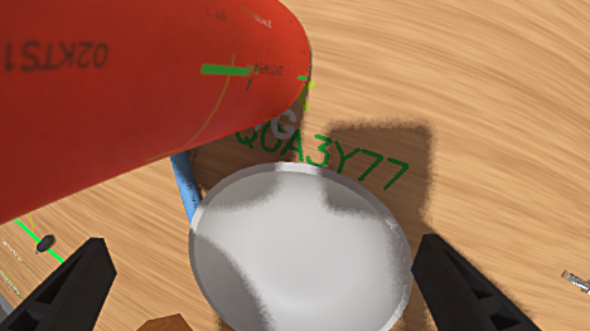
How far are the fingers' ends from the can?
Options: 3.6 cm | 7.1 cm
7.1 cm
How far are the fingers' ends from the plug?
Options: 44.7 cm | 23.1 cm
23.1 cm
How far are the fingers' ends from the bolt?
Options: 15.3 cm | 21.6 cm
15.3 cm
How far are the fingers' ends from the bowl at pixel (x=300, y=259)?
Options: 5.6 cm | 10.7 cm | 2.9 cm | 20.5 cm
5.6 cm
How far are the fingers' ends from point (x=310, y=101)?
Options: 4.3 cm | 6.5 cm
6.5 cm
